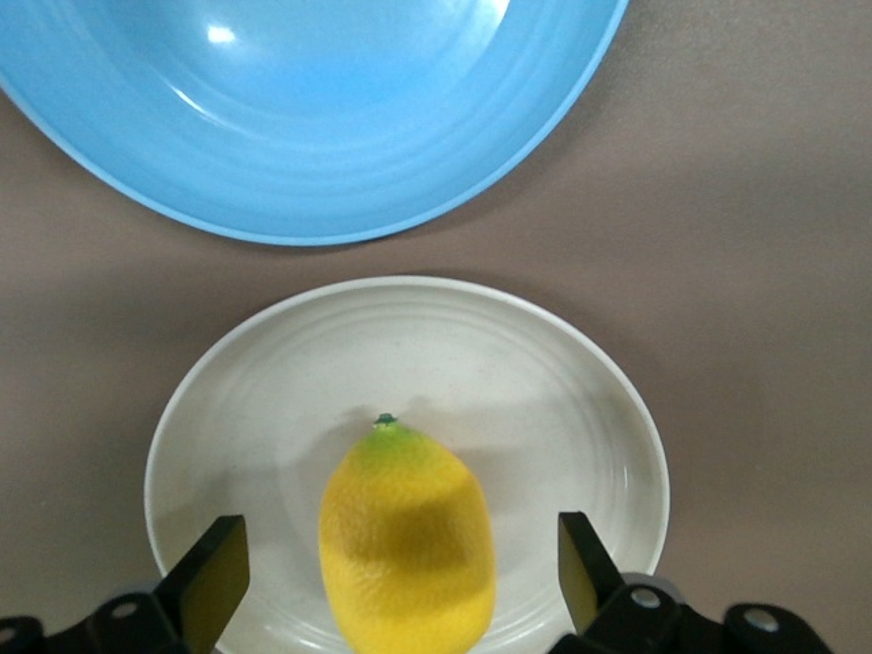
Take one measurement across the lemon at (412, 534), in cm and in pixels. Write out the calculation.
True size ≈ 5.8 cm
Opposite edges: (319, 534), (492, 534)
Apparent size = 492 - 319 = 173 px
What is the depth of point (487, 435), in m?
0.19
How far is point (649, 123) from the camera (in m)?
0.17
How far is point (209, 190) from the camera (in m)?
0.16
